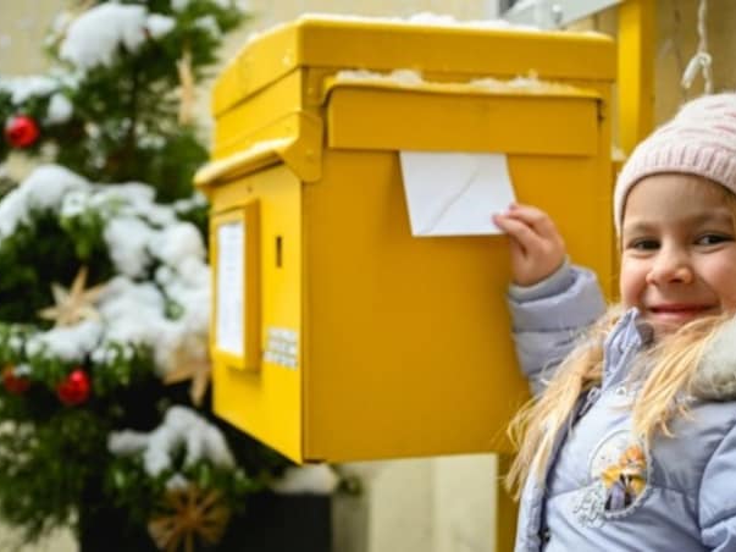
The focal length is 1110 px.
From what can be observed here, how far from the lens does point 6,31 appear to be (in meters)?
3.35

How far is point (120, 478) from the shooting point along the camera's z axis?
2049 mm

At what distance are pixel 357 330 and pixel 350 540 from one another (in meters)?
1.59

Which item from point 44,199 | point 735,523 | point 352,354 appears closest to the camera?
point 735,523

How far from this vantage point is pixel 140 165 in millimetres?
2382

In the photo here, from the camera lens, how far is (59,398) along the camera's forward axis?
2.14 metres

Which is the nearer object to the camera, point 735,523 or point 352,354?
point 735,523

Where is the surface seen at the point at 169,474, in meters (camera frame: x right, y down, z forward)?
(-0.37, 0.37, 2.08)

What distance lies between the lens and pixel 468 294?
1.37 m

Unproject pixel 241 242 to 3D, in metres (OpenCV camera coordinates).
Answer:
(-0.18, -0.05, 1.56)

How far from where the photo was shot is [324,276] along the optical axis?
1.30m

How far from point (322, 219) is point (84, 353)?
0.94 m

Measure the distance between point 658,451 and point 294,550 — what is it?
1.50m

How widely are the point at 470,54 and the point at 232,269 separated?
1.63 ft

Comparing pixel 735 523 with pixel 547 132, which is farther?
pixel 547 132

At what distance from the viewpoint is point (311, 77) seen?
4.33ft

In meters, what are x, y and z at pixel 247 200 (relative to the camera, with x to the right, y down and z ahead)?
(-0.16, -0.10, 1.52)

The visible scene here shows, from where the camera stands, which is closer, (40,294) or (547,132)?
(547,132)

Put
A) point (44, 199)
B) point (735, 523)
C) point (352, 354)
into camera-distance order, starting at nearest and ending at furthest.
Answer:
point (735, 523) < point (352, 354) < point (44, 199)

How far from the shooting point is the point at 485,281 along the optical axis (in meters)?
1.37

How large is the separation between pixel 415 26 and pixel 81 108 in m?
1.14

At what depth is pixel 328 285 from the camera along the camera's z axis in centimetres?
131

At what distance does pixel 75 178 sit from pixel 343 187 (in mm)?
1063
